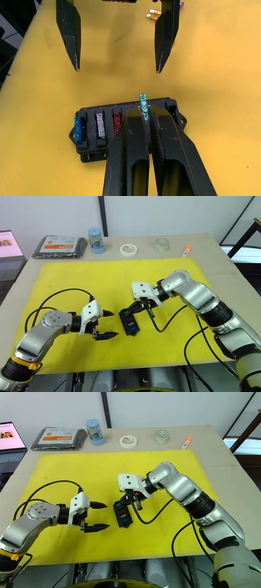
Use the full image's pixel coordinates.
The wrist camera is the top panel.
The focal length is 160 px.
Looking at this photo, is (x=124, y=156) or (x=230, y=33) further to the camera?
(x=230, y=33)

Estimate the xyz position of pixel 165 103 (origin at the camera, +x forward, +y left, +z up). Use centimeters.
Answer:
(13.5, -3.0, -0.5)

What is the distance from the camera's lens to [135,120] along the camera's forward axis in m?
0.07

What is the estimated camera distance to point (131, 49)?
7.20 inches

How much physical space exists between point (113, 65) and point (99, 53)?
24 mm

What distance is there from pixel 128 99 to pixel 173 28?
3.05 inches

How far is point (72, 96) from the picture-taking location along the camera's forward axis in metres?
0.16

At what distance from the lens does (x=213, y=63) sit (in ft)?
0.57

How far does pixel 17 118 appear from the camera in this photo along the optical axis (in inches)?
6.17

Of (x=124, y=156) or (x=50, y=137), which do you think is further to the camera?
(x=50, y=137)

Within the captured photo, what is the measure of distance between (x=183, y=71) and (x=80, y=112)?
11.4 centimetres

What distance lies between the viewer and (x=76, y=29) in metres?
0.13

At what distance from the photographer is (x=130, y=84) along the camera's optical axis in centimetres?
16.8

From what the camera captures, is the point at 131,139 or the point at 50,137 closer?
the point at 131,139

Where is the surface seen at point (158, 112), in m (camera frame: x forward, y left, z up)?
(0.082, -0.014, -0.008)

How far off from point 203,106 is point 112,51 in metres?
0.12

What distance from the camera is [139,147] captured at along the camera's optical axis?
0.202ft
